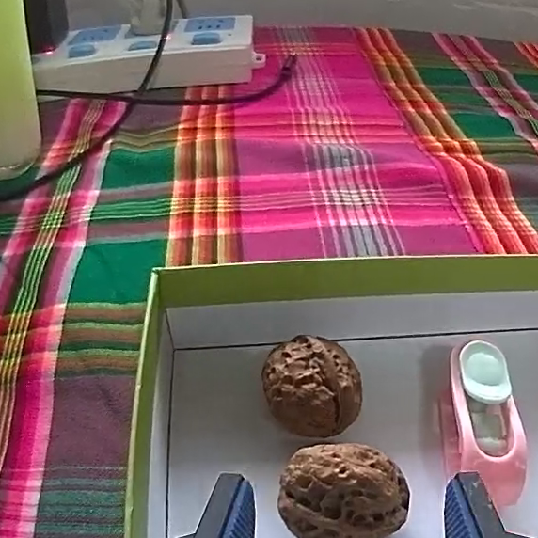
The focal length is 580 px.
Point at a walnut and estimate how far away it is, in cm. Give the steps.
Location: (345, 498)
Opposite edges: (278, 497), (408, 497)
Apparent size = 408 − 278 = 130 px
Physical size ≈ 3.1 cm
Depth = focal length × physical size / apparent size = 580 × 3.1 / 130 = 13.8 cm
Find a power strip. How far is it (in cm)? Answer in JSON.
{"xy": [94, 61], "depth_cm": 30.6}
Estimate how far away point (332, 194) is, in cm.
25.6
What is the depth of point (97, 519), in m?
0.146
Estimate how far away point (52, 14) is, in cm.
30.2
